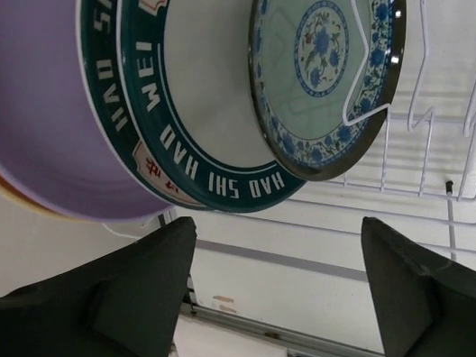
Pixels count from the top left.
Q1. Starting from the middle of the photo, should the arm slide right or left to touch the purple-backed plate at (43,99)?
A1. left

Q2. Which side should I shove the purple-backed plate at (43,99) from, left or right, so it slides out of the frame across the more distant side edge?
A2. left

